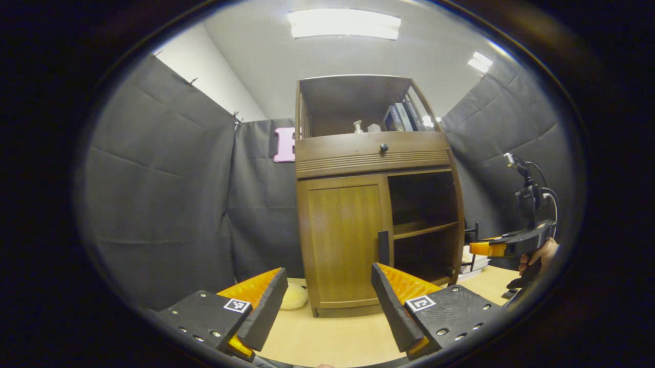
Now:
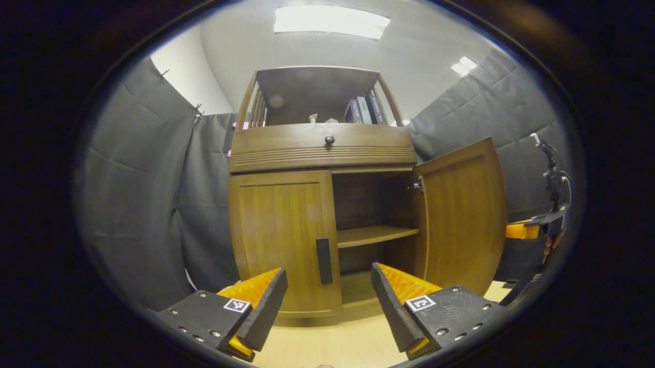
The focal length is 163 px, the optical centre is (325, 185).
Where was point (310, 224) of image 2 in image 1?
[371, 221]
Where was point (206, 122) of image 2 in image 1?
[247, 129]
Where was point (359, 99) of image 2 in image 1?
[397, 105]
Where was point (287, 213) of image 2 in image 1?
[352, 211]
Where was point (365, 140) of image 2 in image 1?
[410, 146]
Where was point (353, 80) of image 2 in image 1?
[389, 87]
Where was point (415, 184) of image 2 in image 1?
[454, 182]
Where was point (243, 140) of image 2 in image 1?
[306, 149]
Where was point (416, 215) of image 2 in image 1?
[456, 210]
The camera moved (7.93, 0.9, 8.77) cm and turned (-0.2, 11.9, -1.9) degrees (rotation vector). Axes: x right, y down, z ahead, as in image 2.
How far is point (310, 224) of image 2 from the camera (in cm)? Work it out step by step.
Same point in image 1: (371, 221)
Lens distortion: too large to triangulate
Estimated depth ≈ 43.6 cm
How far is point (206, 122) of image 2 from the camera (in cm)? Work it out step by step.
Same point in image 1: (247, 129)
Lens distortion: too large to triangulate
Estimated depth ≈ 104.4 cm
